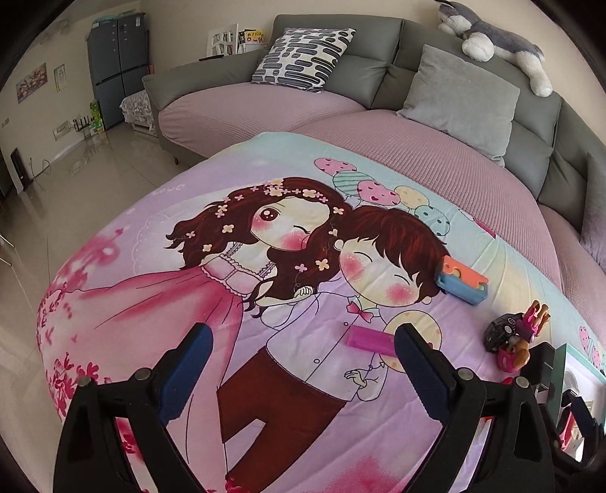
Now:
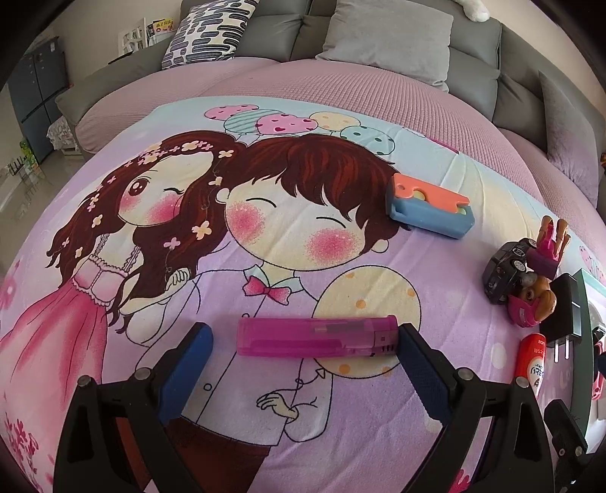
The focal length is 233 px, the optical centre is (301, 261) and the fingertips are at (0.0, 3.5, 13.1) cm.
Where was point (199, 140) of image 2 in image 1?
[315, 190]
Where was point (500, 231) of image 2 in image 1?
[507, 305]
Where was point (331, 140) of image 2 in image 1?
[408, 217]
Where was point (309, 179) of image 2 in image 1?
[392, 246]
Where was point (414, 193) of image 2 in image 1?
[453, 271]
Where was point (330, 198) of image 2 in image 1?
[403, 263]
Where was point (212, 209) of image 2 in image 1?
[330, 252]
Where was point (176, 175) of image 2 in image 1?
[302, 216]
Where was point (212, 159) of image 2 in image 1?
[329, 212]
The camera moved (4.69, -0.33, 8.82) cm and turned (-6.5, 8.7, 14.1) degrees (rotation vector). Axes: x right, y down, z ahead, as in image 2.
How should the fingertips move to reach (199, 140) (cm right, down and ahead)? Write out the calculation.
Match in image 1: (315, 190)
Lens distortion: too large to triangulate
Depth ≈ 18.5 cm
Right of the camera ≈ -9.8 cm
Down from the camera ≈ -11.5 cm
From the fingertips = (right, down, depth) - fingertips = (-9.8, -11.5, 18.5) - (0.0, 3.5, 13.1) = (-9.8, -15.0, 5.4) cm
Would the fingertips close on that exact spot? no
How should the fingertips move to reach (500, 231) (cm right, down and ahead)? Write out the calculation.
Match in image 1: (507, 305)
Lens distortion: too large to triangulate
Depth ≈ 15.3 cm
Right of the camera ≈ 18.1 cm
Down from the camera ≈ -2.7 cm
From the fingertips = (right, down, depth) - fingertips = (18.1, -2.7, 15.3) - (0.0, 3.5, 13.1) = (18.1, -6.2, 2.2) cm
Would the fingertips close on that exact spot? no
